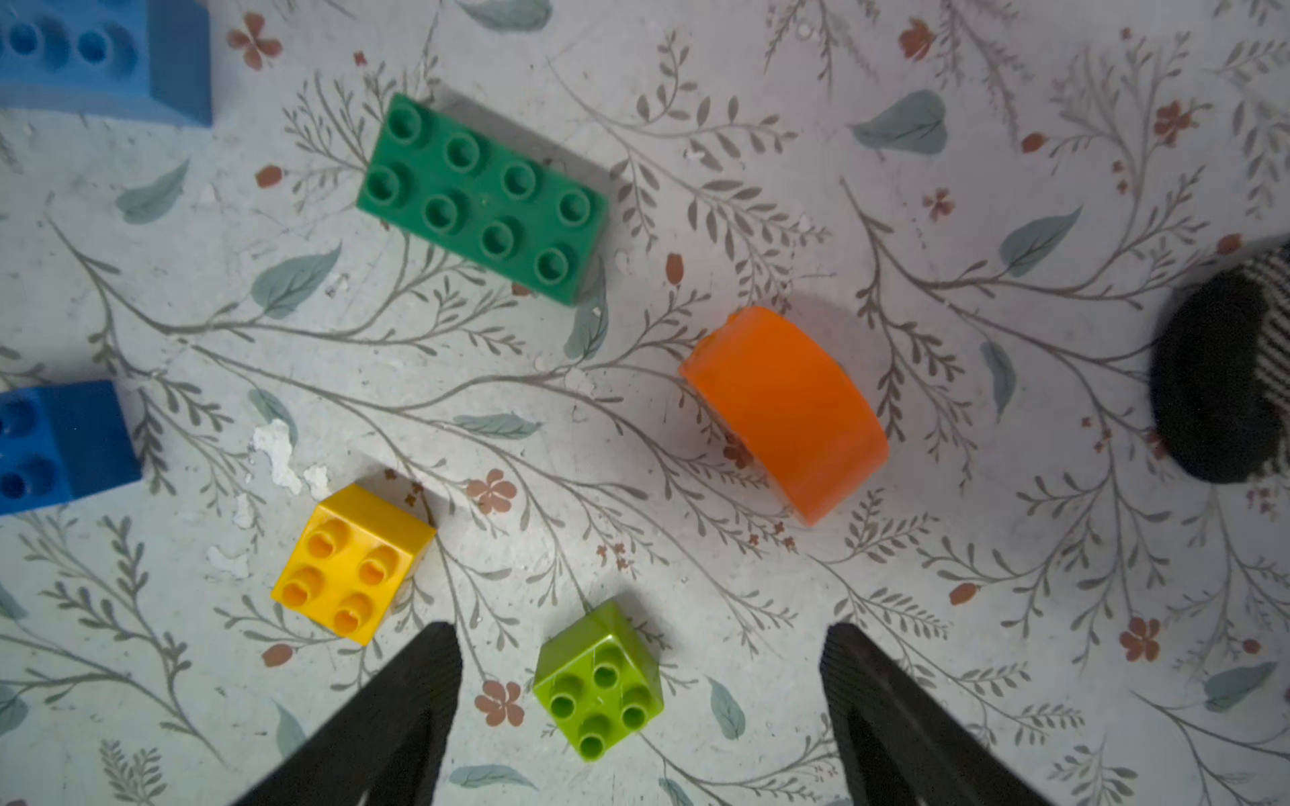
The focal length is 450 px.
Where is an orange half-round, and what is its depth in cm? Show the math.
Location: (785, 412)
Endpoints: (723, 326), (858, 487)
Size in pixels = √((858 - 723)² + (487 - 326)²) = 210 px
Actual size ≈ 6.0 cm
Depth = focal length · actual size / size in pixels = 450 · 6.0 / 210 = 12.9 cm
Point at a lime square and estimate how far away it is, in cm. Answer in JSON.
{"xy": [598, 677], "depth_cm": 14.4}
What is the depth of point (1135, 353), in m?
0.167
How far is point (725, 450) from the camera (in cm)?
16.0
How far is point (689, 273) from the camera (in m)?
0.152
